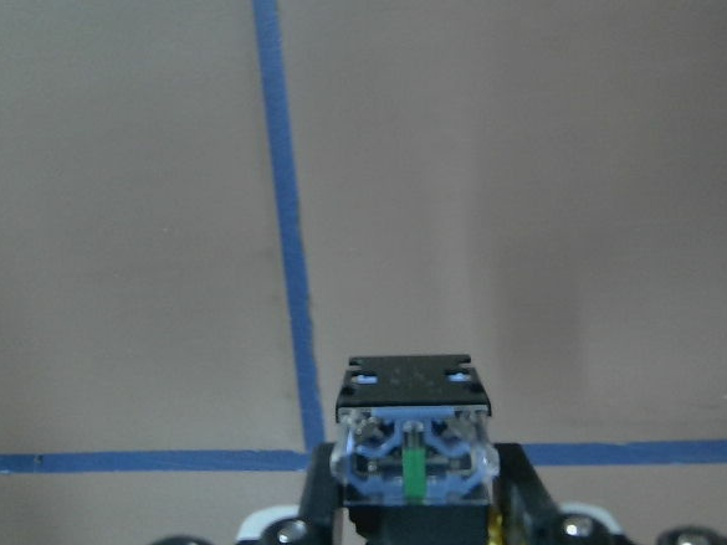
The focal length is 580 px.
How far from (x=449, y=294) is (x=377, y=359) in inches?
3.75

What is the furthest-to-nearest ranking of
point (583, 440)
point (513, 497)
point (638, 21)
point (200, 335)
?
point (200, 335)
point (583, 440)
point (638, 21)
point (513, 497)

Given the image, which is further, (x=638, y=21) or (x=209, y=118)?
(x=209, y=118)

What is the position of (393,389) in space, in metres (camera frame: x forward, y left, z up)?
(0.127, -0.007, -0.026)

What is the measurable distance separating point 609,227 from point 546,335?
1.90 inches

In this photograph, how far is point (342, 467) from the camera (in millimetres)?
126

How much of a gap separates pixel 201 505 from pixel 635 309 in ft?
0.680

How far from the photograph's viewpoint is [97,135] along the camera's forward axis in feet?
0.825

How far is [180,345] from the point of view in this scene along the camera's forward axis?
25.8 centimetres

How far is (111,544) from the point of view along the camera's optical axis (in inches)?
10.99

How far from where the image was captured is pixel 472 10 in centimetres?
21.7

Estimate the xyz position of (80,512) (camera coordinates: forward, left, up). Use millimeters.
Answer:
(280, 137, -116)

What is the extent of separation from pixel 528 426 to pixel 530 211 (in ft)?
0.287

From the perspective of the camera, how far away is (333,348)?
0.804ft

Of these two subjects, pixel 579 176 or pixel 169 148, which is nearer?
pixel 579 176

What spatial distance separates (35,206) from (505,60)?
0.698 feet

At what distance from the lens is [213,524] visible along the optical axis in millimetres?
267

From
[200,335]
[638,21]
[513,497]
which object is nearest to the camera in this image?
[513,497]

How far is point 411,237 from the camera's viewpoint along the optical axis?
9.17 inches

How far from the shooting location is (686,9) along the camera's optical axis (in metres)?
0.204

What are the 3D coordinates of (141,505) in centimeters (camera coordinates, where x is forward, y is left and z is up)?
(27.3, 10.5, -11.0)

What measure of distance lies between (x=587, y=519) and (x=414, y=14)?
0.185 meters

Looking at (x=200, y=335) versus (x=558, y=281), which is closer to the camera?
(x=558, y=281)
